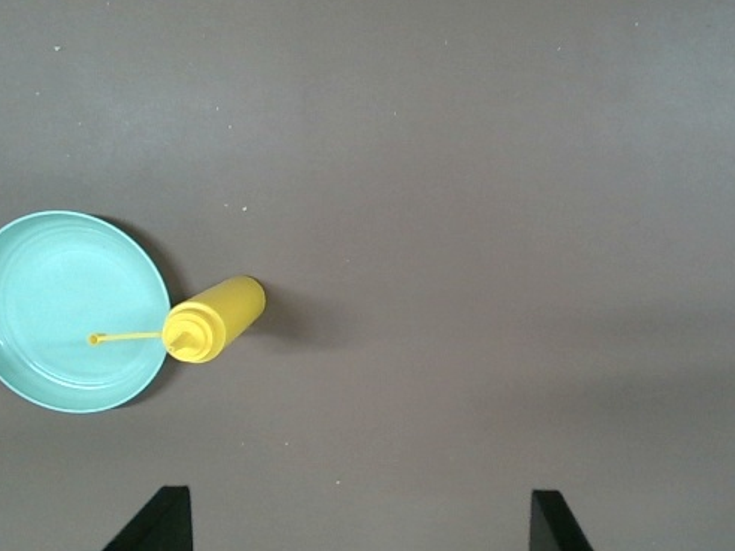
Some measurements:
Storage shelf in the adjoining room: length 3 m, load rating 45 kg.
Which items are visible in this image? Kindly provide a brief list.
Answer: Turquoise plate, yellow squeeze bottle, two black gripper fingers, grey surface
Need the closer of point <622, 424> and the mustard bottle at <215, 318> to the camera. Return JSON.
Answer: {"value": "mustard bottle at <215, 318>"}
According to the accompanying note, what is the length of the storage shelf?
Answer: 3 m
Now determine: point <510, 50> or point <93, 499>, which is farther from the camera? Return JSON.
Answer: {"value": "point <93, 499>"}
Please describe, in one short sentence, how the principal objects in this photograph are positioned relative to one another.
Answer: The yellow squeeze bottle is at the right edge of the turquoise plate, with its attached strap and cap extending over the plate.
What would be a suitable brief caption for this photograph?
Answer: Yellow squeeze bottle beside a turquoise plate
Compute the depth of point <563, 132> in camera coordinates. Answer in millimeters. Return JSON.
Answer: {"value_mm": 531}
